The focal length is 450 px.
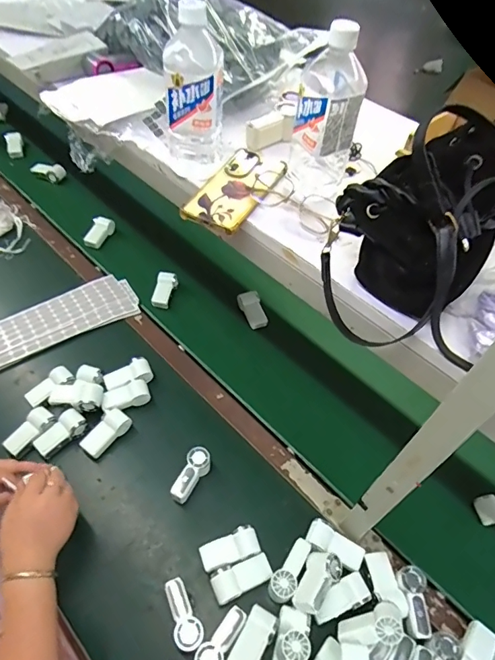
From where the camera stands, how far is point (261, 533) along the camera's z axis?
76.1 cm

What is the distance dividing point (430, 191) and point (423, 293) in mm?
96

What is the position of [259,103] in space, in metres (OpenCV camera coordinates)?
(0.019, -0.368, 0.724)

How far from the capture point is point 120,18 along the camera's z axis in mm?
760

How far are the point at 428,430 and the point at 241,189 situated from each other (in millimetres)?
377

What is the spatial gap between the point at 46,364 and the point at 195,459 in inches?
16.59

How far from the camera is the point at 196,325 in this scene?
3.543 ft

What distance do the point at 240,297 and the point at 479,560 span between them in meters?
0.774

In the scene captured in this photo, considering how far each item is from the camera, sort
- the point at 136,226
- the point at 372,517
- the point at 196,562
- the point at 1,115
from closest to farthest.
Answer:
the point at 372,517
the point at 196,562
the point at 136,226
the point at 1,115

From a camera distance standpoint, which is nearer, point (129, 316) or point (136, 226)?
point (129, 316)

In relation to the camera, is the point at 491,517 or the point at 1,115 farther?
the point at 1,115

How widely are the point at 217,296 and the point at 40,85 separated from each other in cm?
56.6

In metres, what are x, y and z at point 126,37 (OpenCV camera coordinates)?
(-0.204, -0.496, 0.757)

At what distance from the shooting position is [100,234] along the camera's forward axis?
125.7cm

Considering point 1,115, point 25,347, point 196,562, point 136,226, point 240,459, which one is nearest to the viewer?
point 196,562

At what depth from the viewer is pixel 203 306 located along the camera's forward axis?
3.652 ft

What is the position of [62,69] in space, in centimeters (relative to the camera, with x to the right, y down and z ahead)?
(-32.1, -45.3, 77.6)

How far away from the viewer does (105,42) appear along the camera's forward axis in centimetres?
79.6

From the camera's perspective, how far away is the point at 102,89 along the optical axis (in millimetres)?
780

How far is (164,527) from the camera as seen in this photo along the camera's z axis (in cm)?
77.9

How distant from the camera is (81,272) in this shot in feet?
3.968

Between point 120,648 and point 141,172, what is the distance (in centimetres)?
72.2

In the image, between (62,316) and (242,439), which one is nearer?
(242,439)
